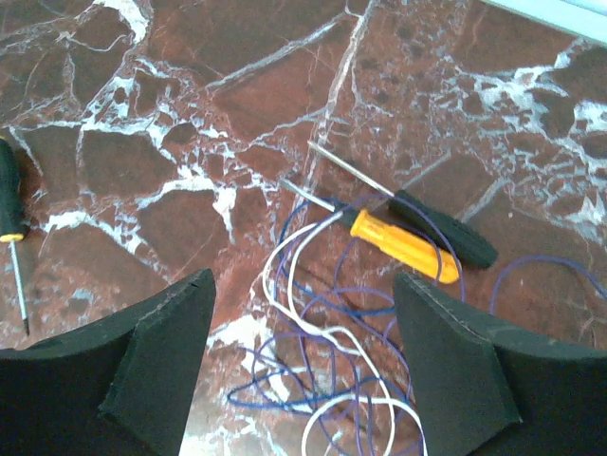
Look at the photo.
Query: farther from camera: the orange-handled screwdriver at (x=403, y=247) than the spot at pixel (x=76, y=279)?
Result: No
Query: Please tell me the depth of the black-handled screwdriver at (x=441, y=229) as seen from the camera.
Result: 234 millimetres
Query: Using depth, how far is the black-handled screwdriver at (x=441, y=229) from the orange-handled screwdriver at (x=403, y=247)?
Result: 27 millimetres
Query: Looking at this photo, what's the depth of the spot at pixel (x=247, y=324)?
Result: 257 millimetres
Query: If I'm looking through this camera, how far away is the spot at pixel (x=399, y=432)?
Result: 232 millimetres
